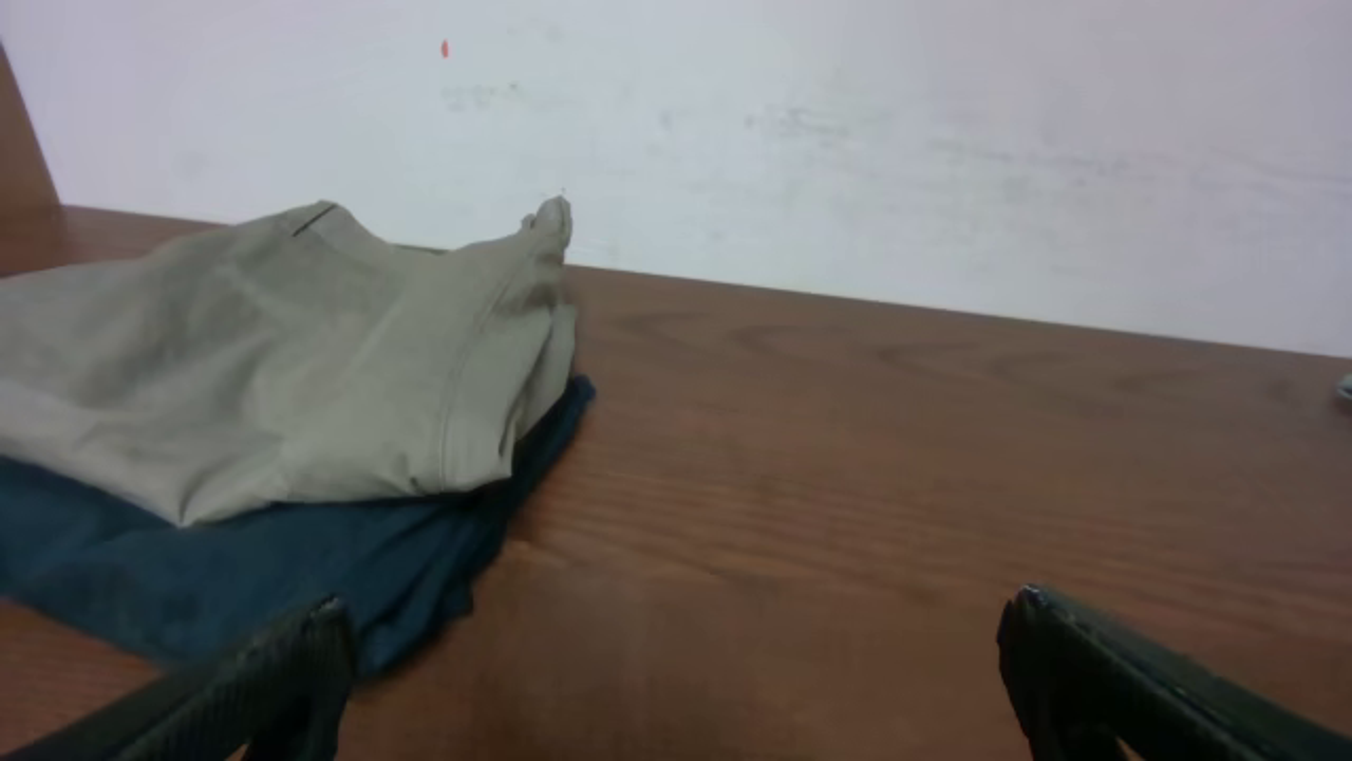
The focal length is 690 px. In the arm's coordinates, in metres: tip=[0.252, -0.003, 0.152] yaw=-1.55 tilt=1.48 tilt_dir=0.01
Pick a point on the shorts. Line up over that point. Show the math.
Shorts: pixel (256, 360)
Going straight down, the gripper lands: below the picture
Gap right in the picture ~ -0.191 m
Gap up in the picture ~ 0.216 m
Picture right, in the arm's axes = (cos(yaw), sin(yaw)) = (cos(-1.55), sin(-1.55)) = (0.021, -1.000)
Picture up, in the arm's axes = (-sin(yaw), cos(yaw)) = (1.000, 0.021)
Move = gap right * picture right + gap up * picture up = -0.191 * (0.021, -1.000) + 0.216 * (1.000, 0.021) = (0.212, 0.196) m
New position = tip + move = (0.252, -0.003) + (0.212, 0.196) = (0.464, 0.193) m
Distance to move = sqrt(0.212**2 + 0.196**2) = 0.289 m
Lined up to begin with (within 0.02 m)? 0.289 >= 0.02, so no
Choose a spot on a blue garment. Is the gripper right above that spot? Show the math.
Blue garment: pixel (256, 559)
Going straight down, the gripper lands: below the picture
Gap right in the picture ~ -0.140 m
Gap up in the picture ~ 0.114 m
Picture right, in the arm's axes = (cos(yaw), sin(yaw)) = (cos(-1.55), sin(-1.55)) = (0.021, -1.000)
Picture up, in the arm's axes = (-sin(yaw), cos(yaw)) = (1.000, 0.021)
Move = gap right * picture right + gap up * picture up = -0.140 * (0.021, -1.000) + 0.114 * (1.000, 0.021) = (0.111, 0.142) m
New position = tip + move = (0.252, -0.003) + (0.111, 0.142) = (0.363, 0.139) m
Distance to move = sqrt(0.111**2 + 0.142**2) = 0.180 m
Lined up (within 0.02 m)? 0.180 >= 0.02, so no
